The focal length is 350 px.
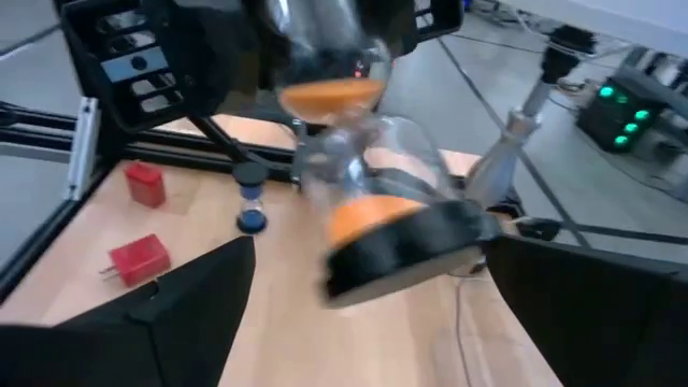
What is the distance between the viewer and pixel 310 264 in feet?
1.640

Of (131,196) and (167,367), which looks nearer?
(167,367)

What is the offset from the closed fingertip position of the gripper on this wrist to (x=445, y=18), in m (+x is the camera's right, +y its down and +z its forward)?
(0.048, -0.117, 0.087)

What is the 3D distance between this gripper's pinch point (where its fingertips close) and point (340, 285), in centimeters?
2.9

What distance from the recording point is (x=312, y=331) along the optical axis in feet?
1.398

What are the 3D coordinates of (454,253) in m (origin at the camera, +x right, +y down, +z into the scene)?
(0.026, 0.014, 0.080)

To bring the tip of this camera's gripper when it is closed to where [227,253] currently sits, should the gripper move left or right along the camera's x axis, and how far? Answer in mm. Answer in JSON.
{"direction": "left", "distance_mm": 41}

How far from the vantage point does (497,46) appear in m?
4.872

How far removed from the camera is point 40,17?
2.930 meters

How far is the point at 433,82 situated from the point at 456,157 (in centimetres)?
297.4

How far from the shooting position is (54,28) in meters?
2.870

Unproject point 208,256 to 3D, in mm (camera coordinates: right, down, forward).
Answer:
(-35, 16, 90)

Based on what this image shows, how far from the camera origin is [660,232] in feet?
7.597

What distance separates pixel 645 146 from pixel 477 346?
3.765 meters

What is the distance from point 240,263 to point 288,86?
0.055 metres

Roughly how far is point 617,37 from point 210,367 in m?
0.346

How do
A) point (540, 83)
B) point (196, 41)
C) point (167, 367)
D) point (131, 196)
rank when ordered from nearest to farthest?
point (167, 367)
point (196, 41)
point (540, 83)
point (131, 196)

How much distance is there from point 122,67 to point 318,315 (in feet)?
1.193

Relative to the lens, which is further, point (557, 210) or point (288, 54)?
point (557, 210)

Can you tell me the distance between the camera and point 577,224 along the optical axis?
2211 mm

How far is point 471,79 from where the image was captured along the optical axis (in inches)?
145.84

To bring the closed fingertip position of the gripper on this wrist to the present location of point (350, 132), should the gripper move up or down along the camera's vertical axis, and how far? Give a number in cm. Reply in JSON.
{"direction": "up", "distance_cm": 3.5}

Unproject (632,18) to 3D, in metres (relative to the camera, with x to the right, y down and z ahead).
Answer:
(0.216, -0.130, 0.258)

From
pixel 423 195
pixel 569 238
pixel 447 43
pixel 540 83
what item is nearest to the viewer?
pixel 423 195

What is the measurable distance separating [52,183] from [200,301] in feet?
2.042

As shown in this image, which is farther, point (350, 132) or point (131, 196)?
point (131, 196)

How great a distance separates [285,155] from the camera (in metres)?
0.656
